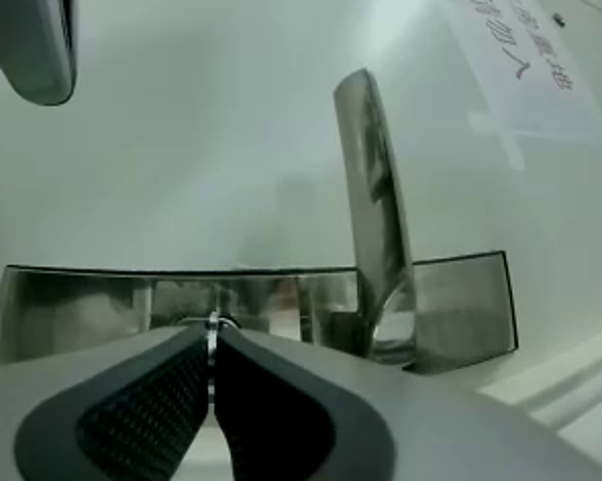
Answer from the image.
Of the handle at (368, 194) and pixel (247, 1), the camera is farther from pixel (247, 1).
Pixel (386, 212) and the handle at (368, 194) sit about 12 mm from each other.
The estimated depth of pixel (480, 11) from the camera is 299 mm.
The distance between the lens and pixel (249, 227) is 184 mm.
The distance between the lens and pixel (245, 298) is 173 mm.
